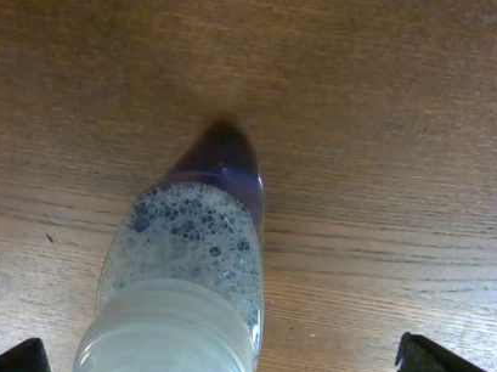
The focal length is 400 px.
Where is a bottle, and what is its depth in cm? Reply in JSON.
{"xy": [171, 341], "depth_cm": 8.2}
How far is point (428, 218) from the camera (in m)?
0.196
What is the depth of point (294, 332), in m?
0.225
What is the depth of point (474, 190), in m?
0.190
